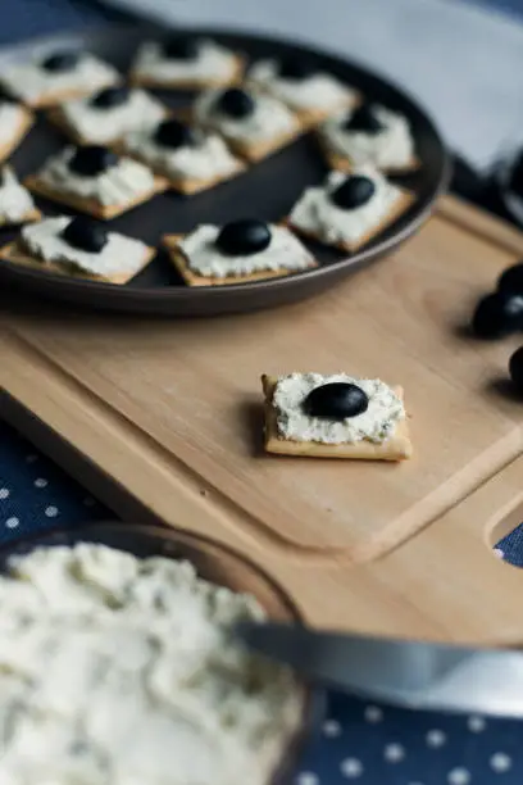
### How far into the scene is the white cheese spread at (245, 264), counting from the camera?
595 mm

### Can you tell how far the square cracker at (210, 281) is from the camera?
592 mm

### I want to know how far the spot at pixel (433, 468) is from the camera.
538 mm

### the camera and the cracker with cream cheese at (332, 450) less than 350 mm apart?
No

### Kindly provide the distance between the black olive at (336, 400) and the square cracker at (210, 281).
84 mm

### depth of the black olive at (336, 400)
534 mm

